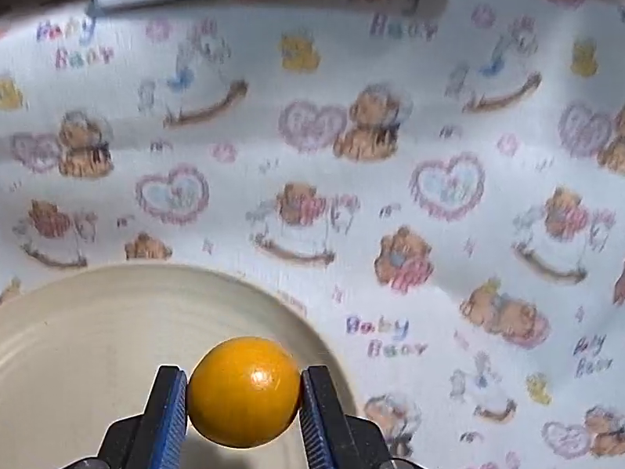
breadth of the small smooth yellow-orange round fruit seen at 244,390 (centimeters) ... 2.7
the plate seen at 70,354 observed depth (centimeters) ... 21.3
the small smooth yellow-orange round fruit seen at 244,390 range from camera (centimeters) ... 10.8
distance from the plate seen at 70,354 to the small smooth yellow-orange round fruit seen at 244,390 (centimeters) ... 13.3
